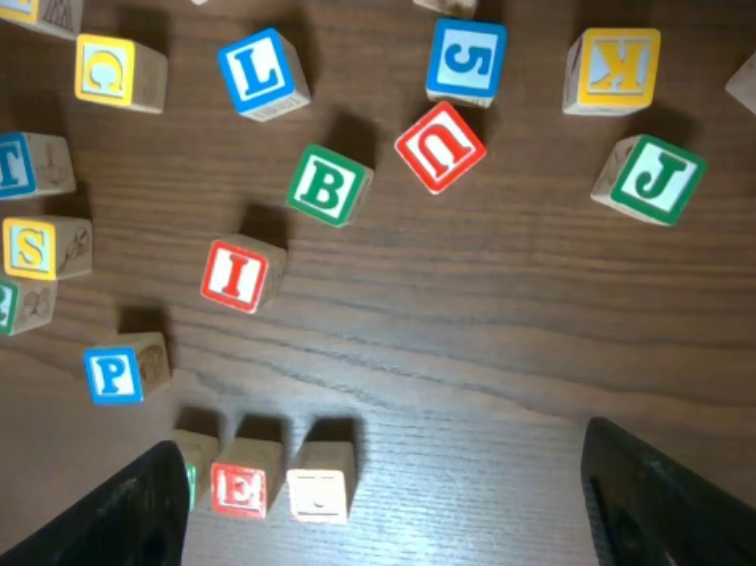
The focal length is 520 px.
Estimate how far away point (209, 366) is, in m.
0.295
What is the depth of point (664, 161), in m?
0.215
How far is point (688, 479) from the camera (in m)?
0.069
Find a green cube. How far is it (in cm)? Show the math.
Pixel: (333, 180)
Opposite edges: (296, 172), (360, 201)
Size in the image = sqrt((360 - 296)**2 + (201 - 172)**2) = 70 px
Real size ~ 3.2 cm
Depth = focal length * real size / size in the image = 520 * 3.2 / 70 = 23.8 cm
